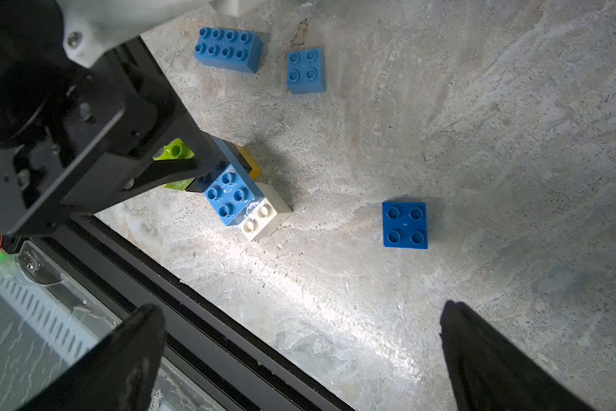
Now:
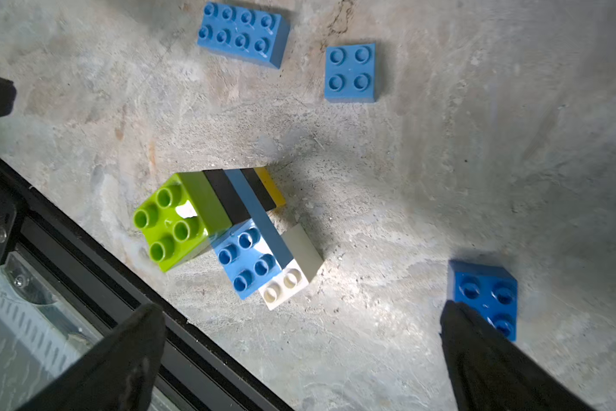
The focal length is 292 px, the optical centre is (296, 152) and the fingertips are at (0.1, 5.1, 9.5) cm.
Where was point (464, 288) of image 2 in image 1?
[388, 212]
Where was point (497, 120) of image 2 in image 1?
[409, 96]
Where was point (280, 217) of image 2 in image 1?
[256, 180]
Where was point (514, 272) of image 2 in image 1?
[428, 203]
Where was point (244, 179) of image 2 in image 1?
[228, 148]
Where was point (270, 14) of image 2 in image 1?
[248, 32]
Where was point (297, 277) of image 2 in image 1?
[269, 210]
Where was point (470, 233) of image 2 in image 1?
[396, 180]
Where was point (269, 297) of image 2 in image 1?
[247, 229]
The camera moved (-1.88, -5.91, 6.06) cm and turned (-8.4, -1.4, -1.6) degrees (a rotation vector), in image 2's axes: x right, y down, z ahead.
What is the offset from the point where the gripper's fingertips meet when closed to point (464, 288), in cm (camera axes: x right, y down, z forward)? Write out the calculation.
Match in image 1: (388, 212)
Lens distortion: small
Corrected for the turn = (388, 212) rotated by (8.4, 1.4, 1.6) degrees = (393, 171)
Disparity in y = 171 - 288 = -117 px
Pixels from centre = 171 - 152 = 19 px
Depth = (focal length · move down - pixels from centre · move ahead) / disparity = (292 · (-5.91) - 19 · 6.06) / (-117) = (-1725.72 - 115.14) / (-117) = -1840.86 / (-117) = 15.7 cm
Right of the camera ≈ 9.0 cm
Down from the camera ≈ 6.8 cm
Offset = (right, down, depth) - fingertips = (9.0, 6.8, 15.7) - (0.1, 5.1, 9.5) = (8.9, 1.7, 6.2) cm
Between the fingers? no
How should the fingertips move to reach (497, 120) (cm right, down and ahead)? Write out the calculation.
Match in image 1: (409, 96)
Lens distortion: small
Corrected for the turn = (409, 96) rotated by (8.4, 1.4, 1.6) degrees = (424, 53)
Disparity in x = 424 - 497 = -73 px
Pixels from centre = 424 - 296 = 128 px
Depth = (focal length · move right - pixels from centre · move ahead) / disparity = (292 · (-1.88) - 128 · 6.06) / (-73) = (-548.96 - 775.68) / (-73) = -1324.64 / (-73) = 18.1 cm
Right of the camera ≈ 12.5 cm
Down from the camera ≈ -1.8 cm
Offset = (right, down, depth) - fingertips = (12.5, -1.8, 18.1) - (0.1, 5.1, 9.5) = (12.4, -6.9, 8.6) cm
Between the fingers? no
